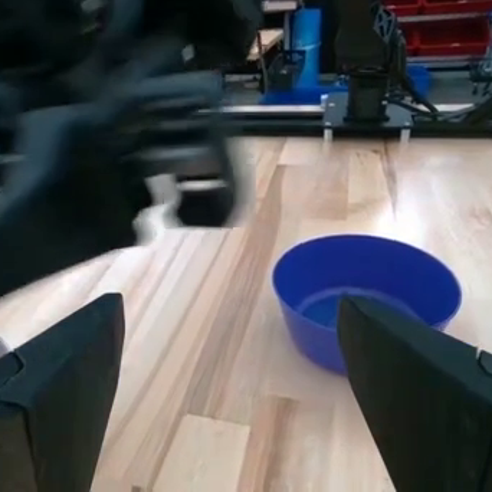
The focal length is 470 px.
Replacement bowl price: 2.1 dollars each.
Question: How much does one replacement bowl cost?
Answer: One replacement bowl costs 2.1 dollars.

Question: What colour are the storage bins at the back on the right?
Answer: The bins at the back are red.

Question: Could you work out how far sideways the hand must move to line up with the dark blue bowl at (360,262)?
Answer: Right: 4.7 inches

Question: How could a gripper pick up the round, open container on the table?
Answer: Pinch it by the rim.

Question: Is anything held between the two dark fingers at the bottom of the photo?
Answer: No, there is nothing held between the two fingers.

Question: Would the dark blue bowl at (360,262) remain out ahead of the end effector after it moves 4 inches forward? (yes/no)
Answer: Yes

